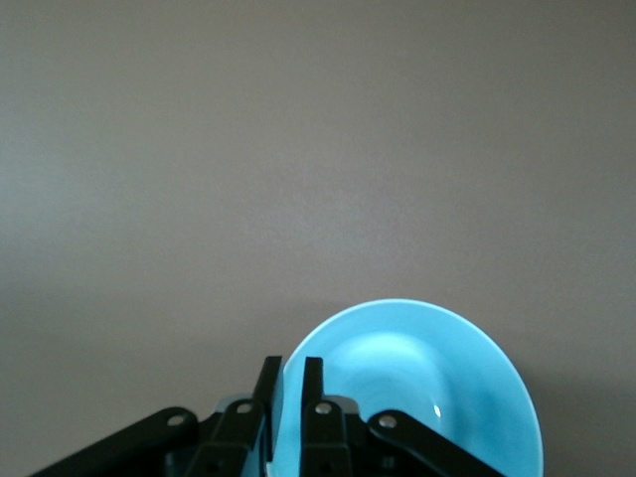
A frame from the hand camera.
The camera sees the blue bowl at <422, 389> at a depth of 21.7 cm.
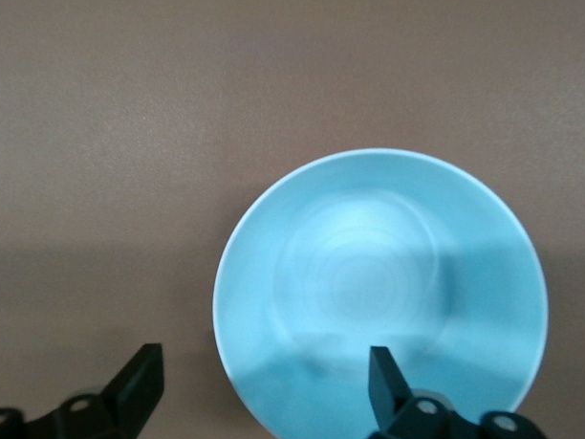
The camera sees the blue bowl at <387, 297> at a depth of 17.5 cm.
